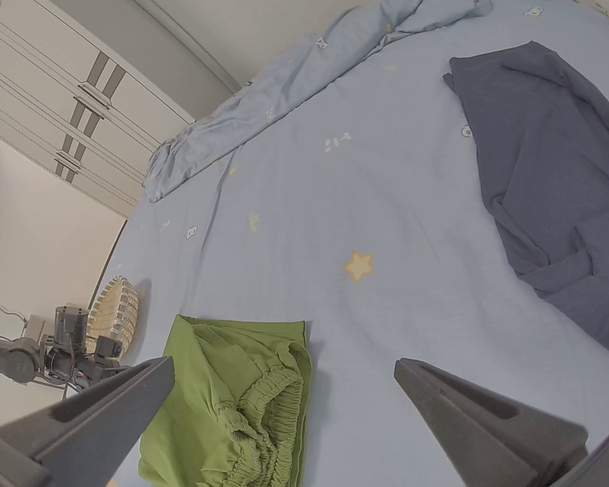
Between pixel (385, 167) and pixel (366, 96), the object deeper in the scene is pixel (366, 96).
In this image, the depth of pixel (370, 270) is roughly 26.4cm.
Between pixel (366, 96) and pixel (202, 358), the distance is 50.9cm.
The camera is separated from pixel (320, 23) by 111.5cm.
The difference in camera distance, pixel (202, 358) minus pixel (379, 409), is 4.3cm.
The depth of pixel (129, 157) is 140.1cm.
The distance from pixel (379, 409) to pixel (370, 270) is 14.0cm.
